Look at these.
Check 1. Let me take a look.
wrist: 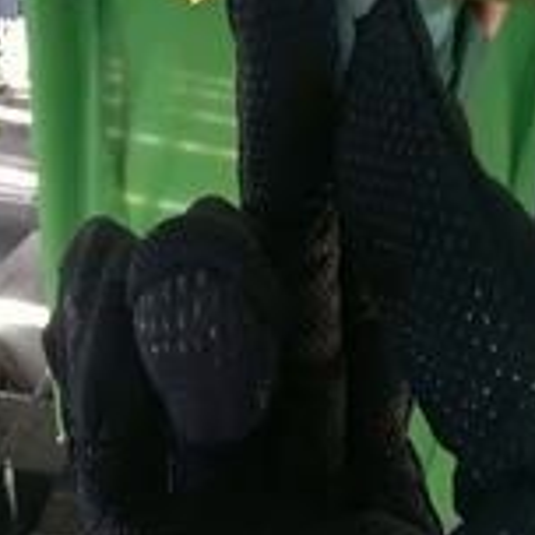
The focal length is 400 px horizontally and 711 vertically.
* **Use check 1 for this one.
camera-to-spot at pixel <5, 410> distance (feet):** 9.1
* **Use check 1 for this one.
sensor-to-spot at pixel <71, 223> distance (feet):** 4.2
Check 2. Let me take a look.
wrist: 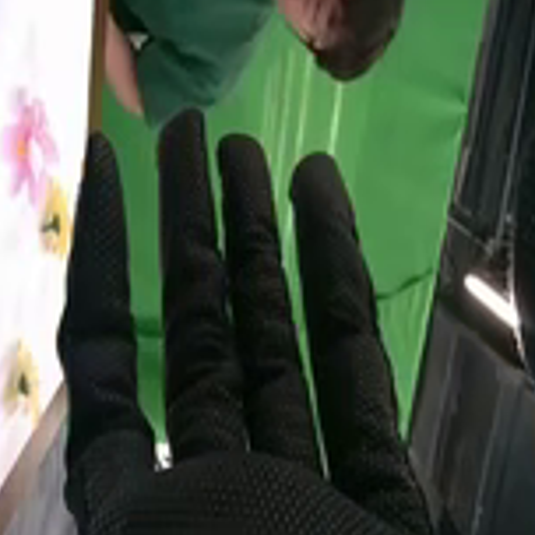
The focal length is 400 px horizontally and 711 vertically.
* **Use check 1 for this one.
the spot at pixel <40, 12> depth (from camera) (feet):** 3.7
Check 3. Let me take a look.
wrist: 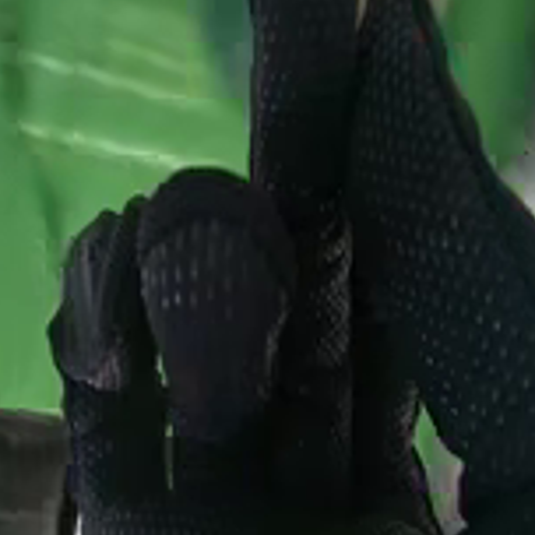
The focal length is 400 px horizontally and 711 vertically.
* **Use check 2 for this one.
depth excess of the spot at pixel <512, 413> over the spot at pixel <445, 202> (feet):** 2.3
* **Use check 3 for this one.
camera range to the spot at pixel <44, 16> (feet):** 3.4
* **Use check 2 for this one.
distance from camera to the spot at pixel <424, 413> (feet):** 9.6
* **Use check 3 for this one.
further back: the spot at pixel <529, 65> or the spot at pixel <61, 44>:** spot at pixel <529, 65>
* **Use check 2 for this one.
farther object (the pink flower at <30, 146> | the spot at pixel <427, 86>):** spot at pixel <427, 86>
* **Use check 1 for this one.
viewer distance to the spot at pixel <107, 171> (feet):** 4.2
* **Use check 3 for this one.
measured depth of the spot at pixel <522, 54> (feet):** 4.3
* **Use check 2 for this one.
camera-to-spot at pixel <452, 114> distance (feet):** 4.9
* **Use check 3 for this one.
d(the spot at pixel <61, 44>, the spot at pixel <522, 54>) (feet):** 4.6
